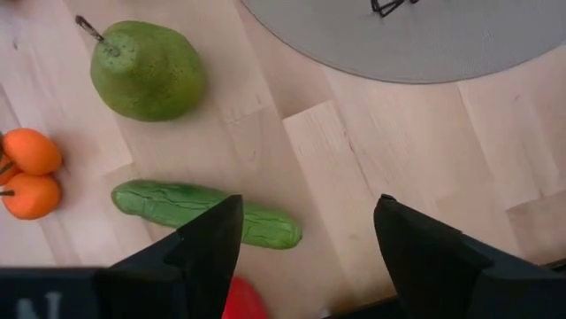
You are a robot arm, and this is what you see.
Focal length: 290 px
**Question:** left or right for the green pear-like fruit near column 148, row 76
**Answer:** left

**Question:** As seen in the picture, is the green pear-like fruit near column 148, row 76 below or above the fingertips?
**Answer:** above

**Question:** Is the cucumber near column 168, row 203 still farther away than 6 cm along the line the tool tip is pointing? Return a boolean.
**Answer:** true

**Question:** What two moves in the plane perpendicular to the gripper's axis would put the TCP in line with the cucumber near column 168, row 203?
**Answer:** left by 9.7 cm; down by 5.2 cm

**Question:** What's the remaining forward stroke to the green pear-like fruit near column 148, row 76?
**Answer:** 9.1 cm

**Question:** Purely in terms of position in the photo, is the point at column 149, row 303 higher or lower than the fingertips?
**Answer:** lower

